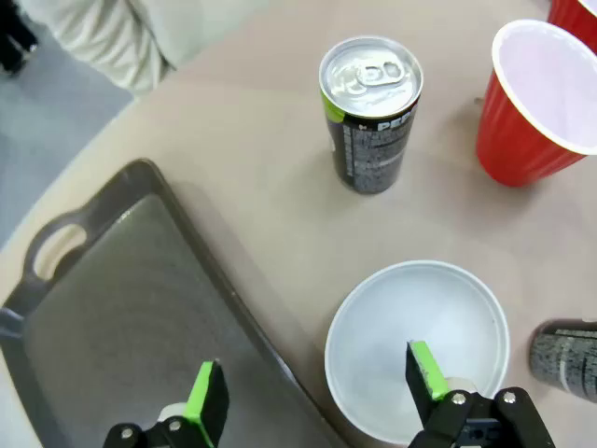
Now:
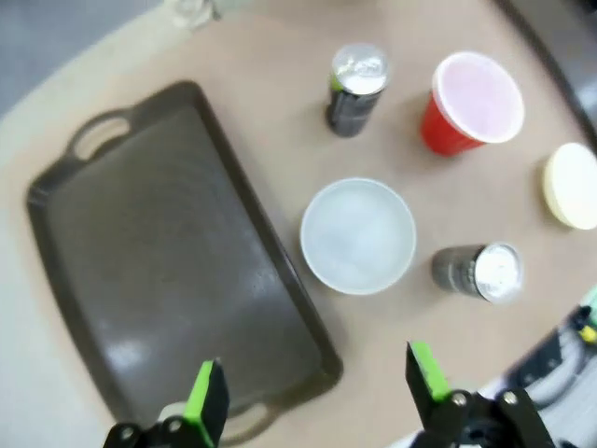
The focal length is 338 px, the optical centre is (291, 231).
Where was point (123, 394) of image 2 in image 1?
out of view
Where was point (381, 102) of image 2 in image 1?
[416, 125]
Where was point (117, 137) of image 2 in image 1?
[75, 250]
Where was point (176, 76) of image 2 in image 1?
[127, 158]
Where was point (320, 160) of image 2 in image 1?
[342, 237]
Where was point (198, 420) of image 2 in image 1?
on the gripper
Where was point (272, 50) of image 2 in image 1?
[247, 92]
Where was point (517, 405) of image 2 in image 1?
on the gripper
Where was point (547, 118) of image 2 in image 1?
out of view
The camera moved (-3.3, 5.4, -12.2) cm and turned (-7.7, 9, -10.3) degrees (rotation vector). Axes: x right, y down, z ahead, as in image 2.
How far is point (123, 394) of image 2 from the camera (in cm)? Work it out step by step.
In image 1: out of view, so can't triangulate
Estimated depth ~ 33.9 cm
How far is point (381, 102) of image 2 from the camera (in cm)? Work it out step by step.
In image 1: (416, 125)
Lens distortion: too large to triangulate
Estimated depth ~ 38.2 cm
